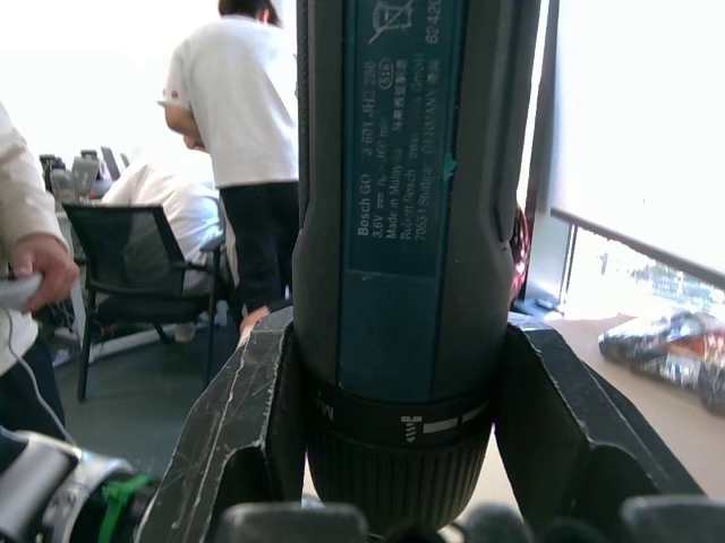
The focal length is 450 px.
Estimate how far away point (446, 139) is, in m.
0.06
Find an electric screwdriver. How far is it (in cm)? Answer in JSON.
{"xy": [416, 85], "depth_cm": 5.9}
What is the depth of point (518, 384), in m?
0.07
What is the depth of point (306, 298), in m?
0.07
